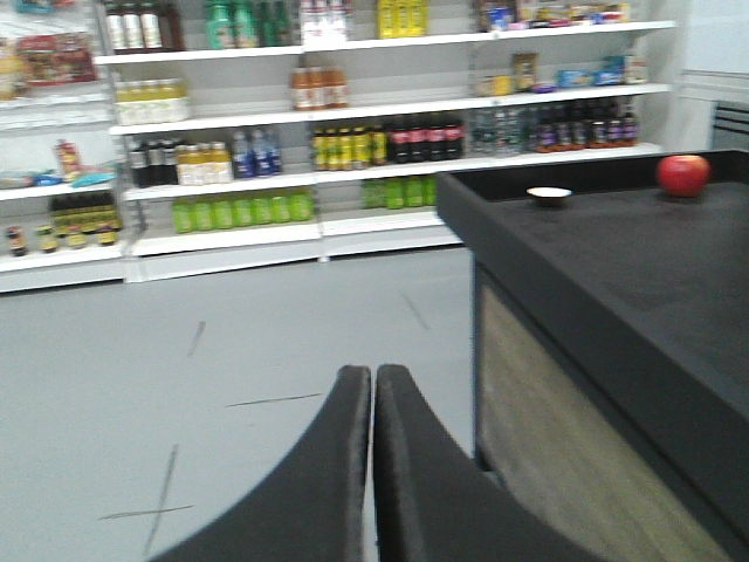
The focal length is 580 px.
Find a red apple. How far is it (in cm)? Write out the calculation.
Location: (682, 172)
Opposite edges: (683, 155), (683, 196)
Size in the image = 196 - 155 = 41 px
Real size ~ 8.5 cm
Depth = focal length * real size / size in the image = 580 * 8.5 / 41 = 120.2 cm
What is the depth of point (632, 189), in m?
1.32
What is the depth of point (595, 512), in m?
0.85
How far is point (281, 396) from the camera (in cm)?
181.6
